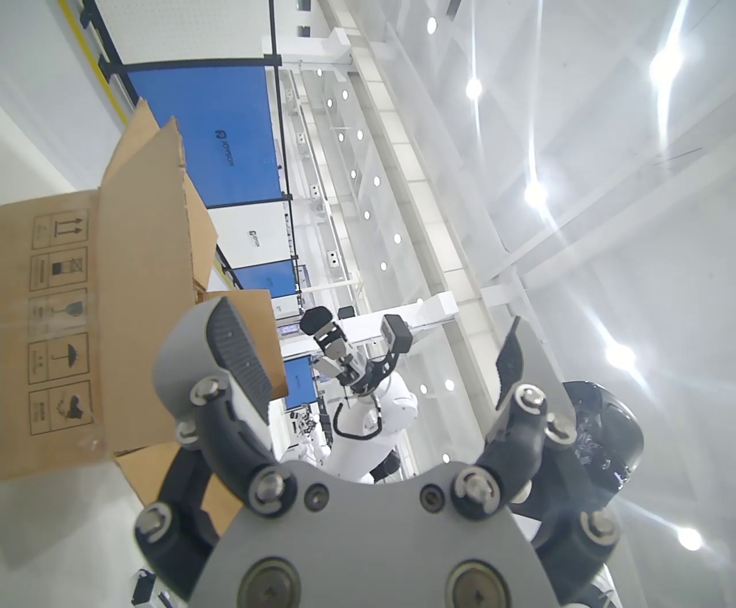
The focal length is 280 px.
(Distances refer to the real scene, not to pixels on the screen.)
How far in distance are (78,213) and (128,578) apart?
505 millimetres

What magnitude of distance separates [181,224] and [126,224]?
0.070 metres

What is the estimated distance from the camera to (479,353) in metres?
4.694

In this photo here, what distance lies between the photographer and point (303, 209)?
684.4cm

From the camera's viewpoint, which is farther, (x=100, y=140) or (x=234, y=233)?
(x=234, y=233)

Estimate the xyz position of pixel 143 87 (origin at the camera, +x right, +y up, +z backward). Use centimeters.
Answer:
(-164.4, 152.3, -178.6)

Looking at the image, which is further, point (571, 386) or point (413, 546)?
point (571, 386)

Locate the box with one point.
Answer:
[53,323]

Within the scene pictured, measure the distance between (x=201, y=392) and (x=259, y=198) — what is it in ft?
11.035

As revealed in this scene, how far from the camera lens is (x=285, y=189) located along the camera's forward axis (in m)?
2.961

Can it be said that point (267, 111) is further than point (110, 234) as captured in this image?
Yes

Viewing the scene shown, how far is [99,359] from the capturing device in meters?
0.203

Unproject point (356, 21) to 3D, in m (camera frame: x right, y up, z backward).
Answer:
(-0.461, 6.526, -5.989)

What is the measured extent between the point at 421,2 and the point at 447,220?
3.917 meters

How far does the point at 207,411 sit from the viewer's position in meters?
0.073

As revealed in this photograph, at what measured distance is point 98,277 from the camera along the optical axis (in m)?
0.218

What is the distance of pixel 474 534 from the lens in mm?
53

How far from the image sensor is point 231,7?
154.5 centimetres
